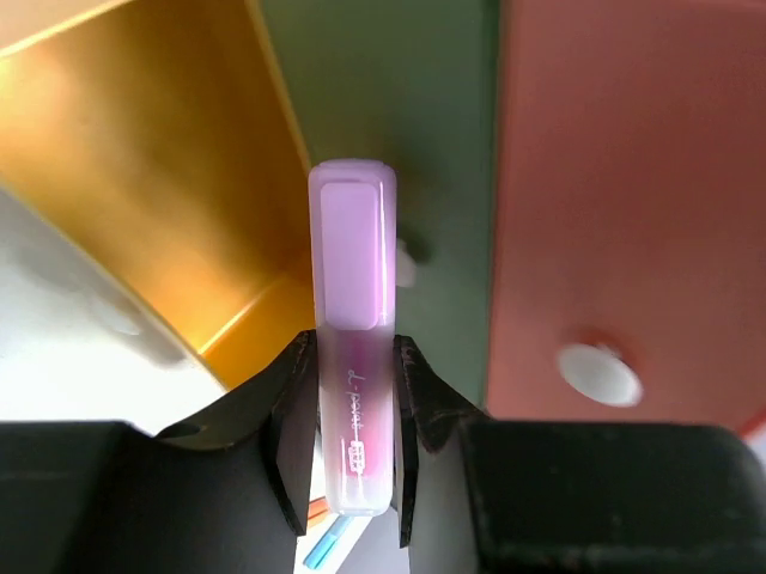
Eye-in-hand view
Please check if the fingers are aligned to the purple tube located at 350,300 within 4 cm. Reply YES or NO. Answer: YES
